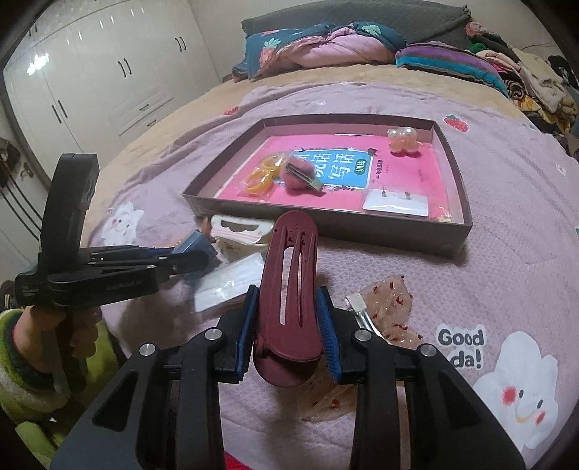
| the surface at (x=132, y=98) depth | 1.5 metres |
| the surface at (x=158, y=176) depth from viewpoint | 0.4 metres |
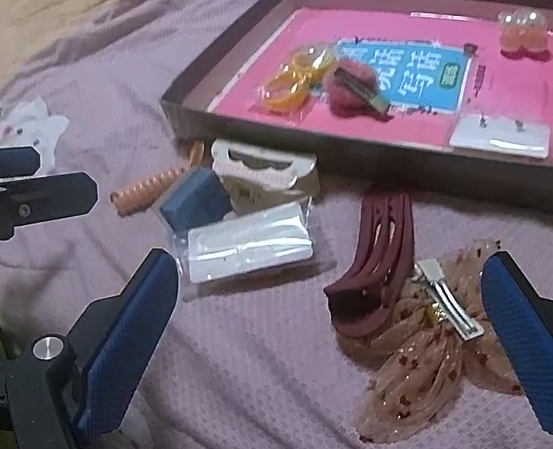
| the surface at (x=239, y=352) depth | 0.2 metres |
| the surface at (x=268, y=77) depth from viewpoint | 0.4 metres |
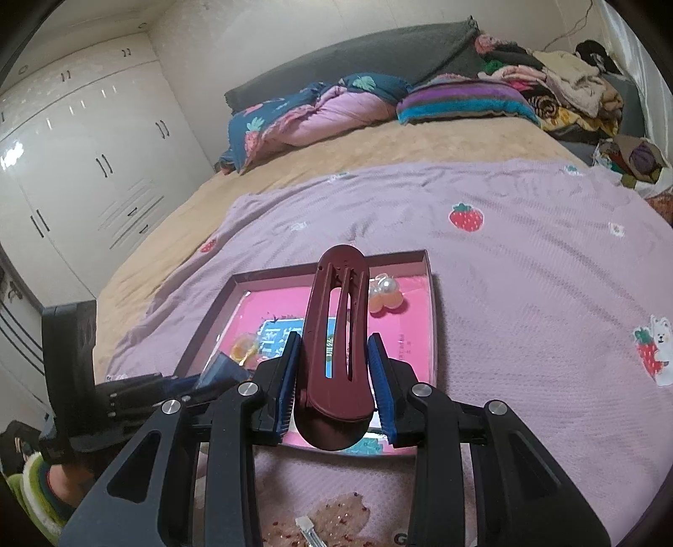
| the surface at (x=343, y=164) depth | 0.8 metres |
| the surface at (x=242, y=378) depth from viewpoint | 0.2 metres |
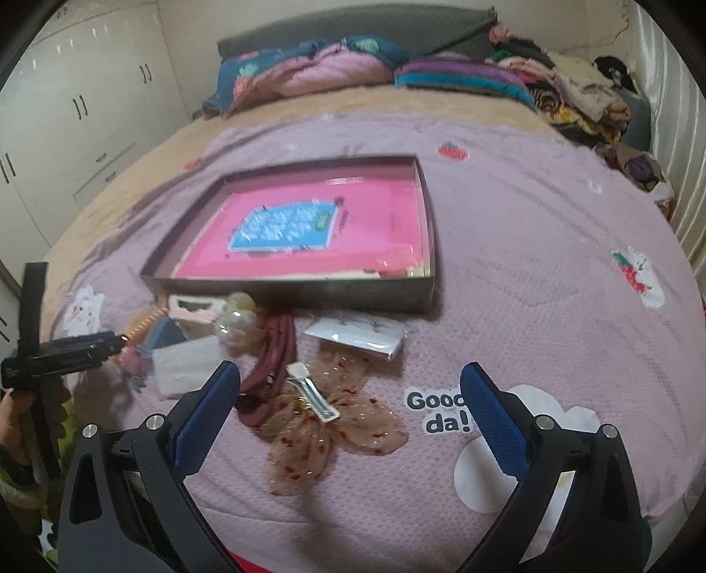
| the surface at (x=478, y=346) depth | 0.2 metres |
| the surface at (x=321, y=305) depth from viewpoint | 0.2 metres |
